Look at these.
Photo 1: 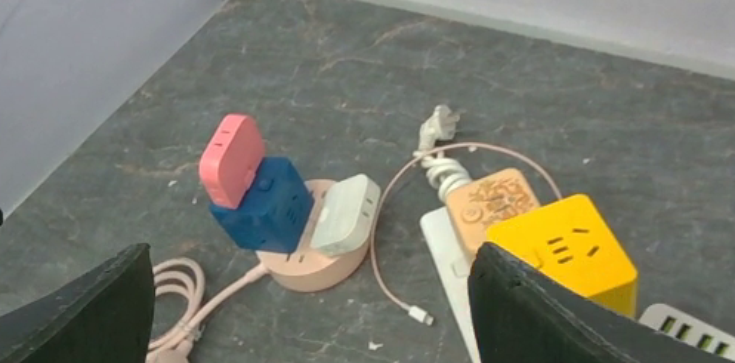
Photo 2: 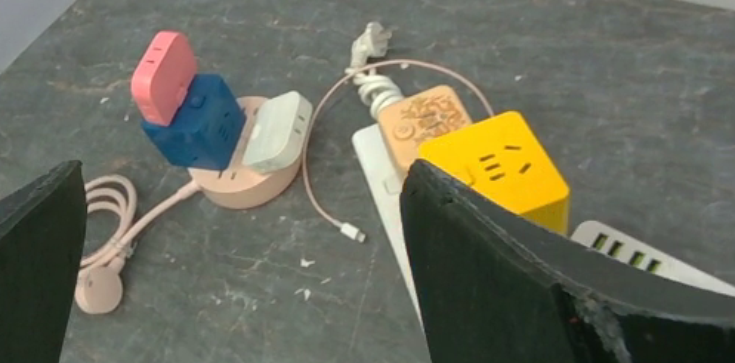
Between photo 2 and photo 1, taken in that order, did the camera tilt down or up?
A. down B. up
B
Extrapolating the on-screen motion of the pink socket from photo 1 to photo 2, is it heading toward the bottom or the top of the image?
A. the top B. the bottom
A
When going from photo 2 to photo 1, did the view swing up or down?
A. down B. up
B
